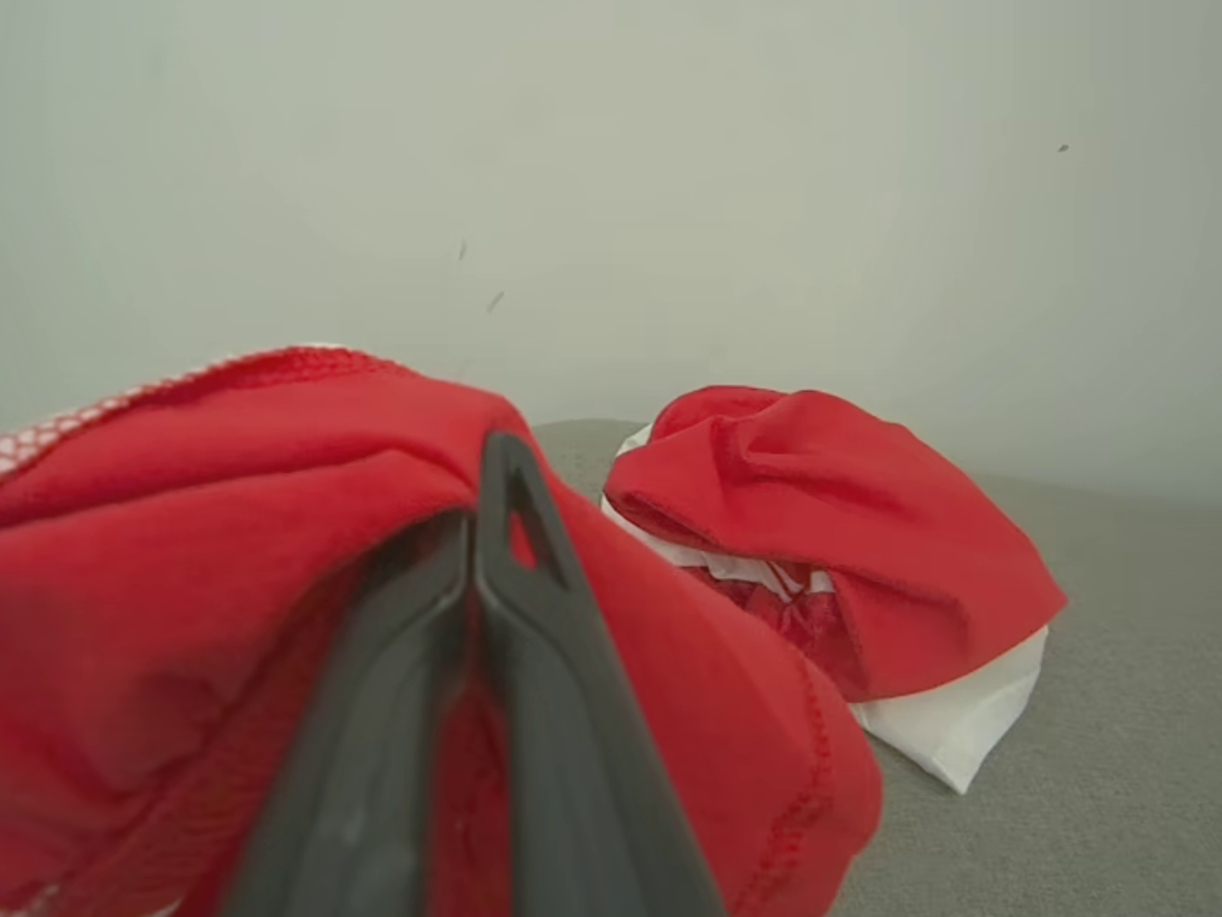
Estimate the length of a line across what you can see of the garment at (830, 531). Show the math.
Real size ≈ 20.2 cm
Edges: (675, 402), (1028, 696)
Size in pixels = √((1028 - 675)² + (696 - 402)²) = 459 px
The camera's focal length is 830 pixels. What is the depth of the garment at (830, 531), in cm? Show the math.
Depth = focal length × real size / size in pixels = 830 × 20.2 / 459 = 36.5 cm
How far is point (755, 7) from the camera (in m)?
0.540
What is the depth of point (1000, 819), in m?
0.308
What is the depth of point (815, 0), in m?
0.536
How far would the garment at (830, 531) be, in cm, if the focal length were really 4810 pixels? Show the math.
Depth = focal length × real size / size in pixels = 4810 × 20.2 / 459 = 211.7 cm
